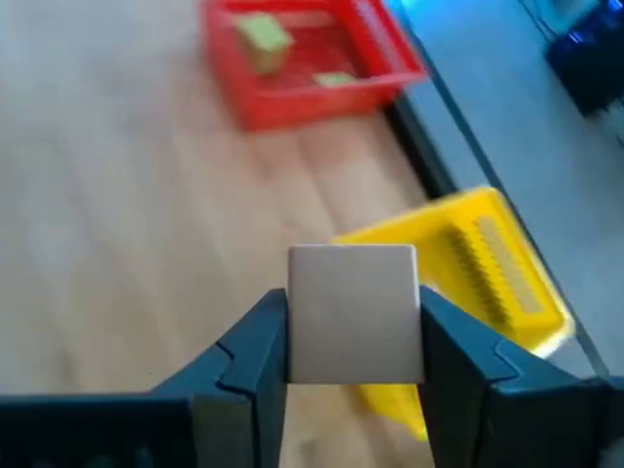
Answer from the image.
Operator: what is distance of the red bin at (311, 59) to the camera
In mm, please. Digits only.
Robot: 357
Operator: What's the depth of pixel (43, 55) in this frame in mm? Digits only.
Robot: 262
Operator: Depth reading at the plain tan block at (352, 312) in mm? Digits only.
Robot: 92
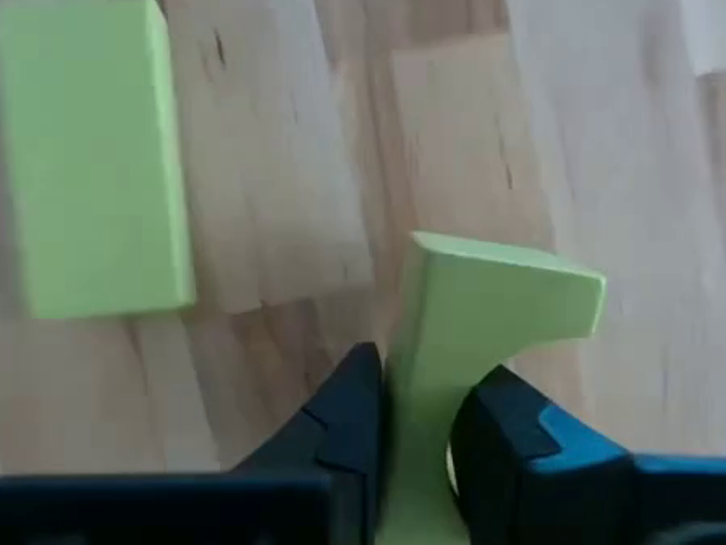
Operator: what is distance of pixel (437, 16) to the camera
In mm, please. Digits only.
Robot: 120
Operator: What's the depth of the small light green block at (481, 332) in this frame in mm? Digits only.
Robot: 82
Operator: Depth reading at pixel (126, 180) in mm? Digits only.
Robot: 98
